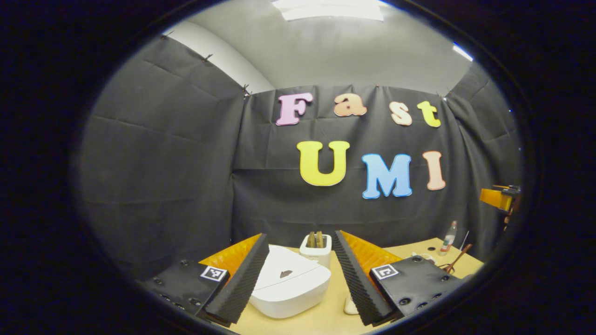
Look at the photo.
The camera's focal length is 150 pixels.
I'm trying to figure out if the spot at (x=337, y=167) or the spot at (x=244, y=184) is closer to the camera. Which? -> the spot at (x=337, y=167)
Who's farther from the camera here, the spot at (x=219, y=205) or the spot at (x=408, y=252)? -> the spot at (x=219, y=205)
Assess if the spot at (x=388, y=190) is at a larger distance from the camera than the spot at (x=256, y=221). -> no
